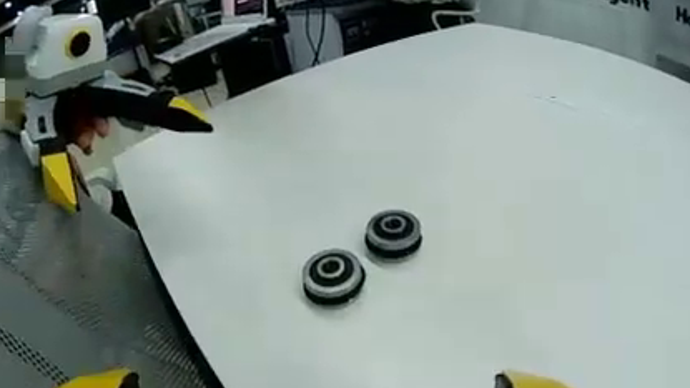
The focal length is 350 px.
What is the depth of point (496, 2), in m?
1.838
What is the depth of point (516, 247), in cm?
23.8
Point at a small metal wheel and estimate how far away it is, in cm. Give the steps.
Location: (333, 277)
Endpoints: (303, 278), (364, 278)
Size in pixels = 364 − 303 = 61 px
Physical size ≈ 4.2 cm
Depth = focal length × physical size / size in pixels = 350 × 4.2 / 61 = 24.1 cm
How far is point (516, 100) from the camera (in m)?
0.445
